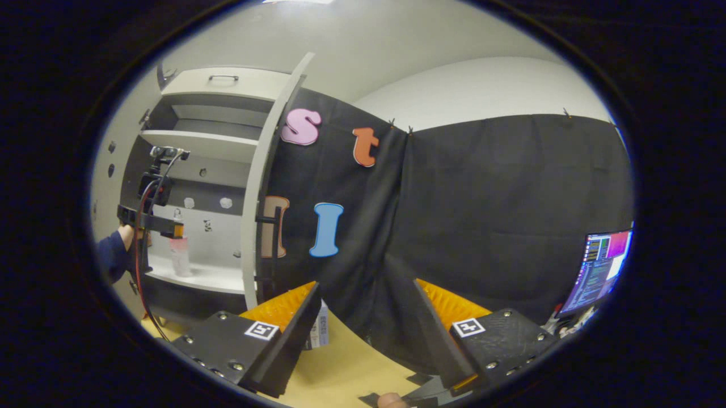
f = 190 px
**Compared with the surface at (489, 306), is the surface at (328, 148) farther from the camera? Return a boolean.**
true

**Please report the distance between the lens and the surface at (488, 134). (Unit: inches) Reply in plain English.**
The surface at (488, 134) sits 26.2 inches from the camera.

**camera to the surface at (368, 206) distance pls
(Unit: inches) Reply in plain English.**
The surface at (368, 206) lies at roughly 37.7 inches from the camera.

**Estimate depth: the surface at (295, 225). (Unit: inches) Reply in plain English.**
The depth of the surface at (295, 225) is 31.8 inches.

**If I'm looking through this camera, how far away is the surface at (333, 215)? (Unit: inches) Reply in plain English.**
The surface at (333, 215) has a depth from the camera of 34.9 inches.

